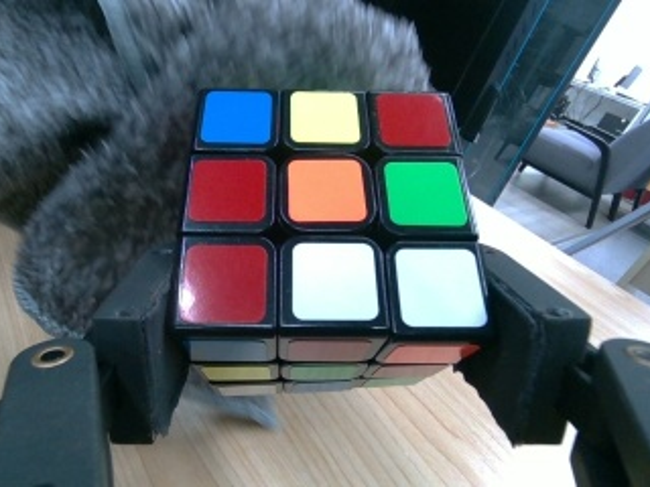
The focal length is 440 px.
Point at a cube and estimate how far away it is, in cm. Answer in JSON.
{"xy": [326, 191], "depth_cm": 8.9}
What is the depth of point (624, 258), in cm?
248.6
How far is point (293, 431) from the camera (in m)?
0.19
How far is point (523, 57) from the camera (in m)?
1.54
